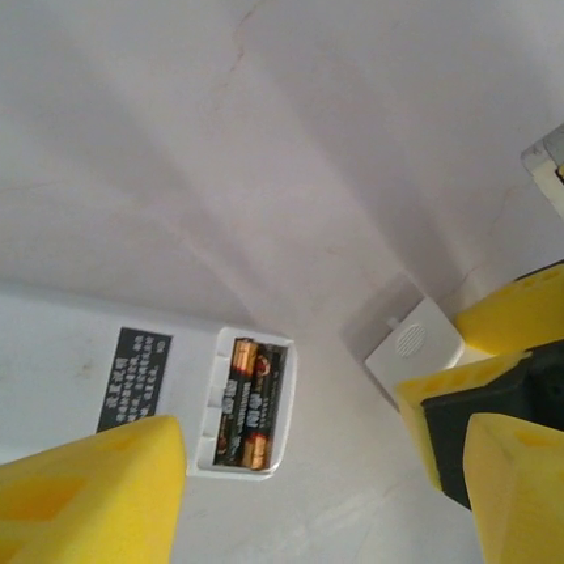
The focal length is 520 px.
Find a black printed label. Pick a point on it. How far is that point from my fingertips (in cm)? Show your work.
Where the fingertips would meet: at (324, 440), depth ≈ 9.4 cm
Black printed label: at (134, 387), depth ≈ 16.8 cm
Forward = object depth - fingertip depth = 16.8 - 9.4 = 7.4 cm
Right of the fingertips ≈ -6.1 cm
Down from the fingertips ≈ 1.1 cm
Straight-line distance = √(forward² + right² + down²) = √(7.4² + (-6.1)² + 1.1²) = 9.7 cm
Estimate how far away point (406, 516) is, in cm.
22.6
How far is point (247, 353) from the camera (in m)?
0.19
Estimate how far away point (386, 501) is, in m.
0.22
